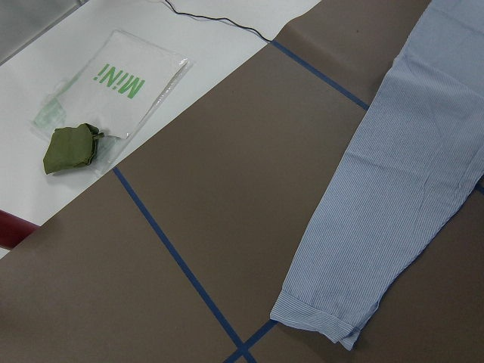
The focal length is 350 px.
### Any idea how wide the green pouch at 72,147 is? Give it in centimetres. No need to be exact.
It's about 13 centimetres across.

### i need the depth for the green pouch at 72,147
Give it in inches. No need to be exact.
Its depth is about 31 inches.

